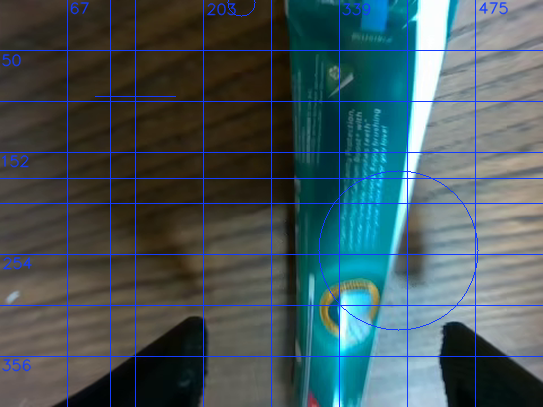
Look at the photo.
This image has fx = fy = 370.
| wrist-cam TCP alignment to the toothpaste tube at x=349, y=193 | 0.5 centimetres to the right and 4.1 centimetres up |
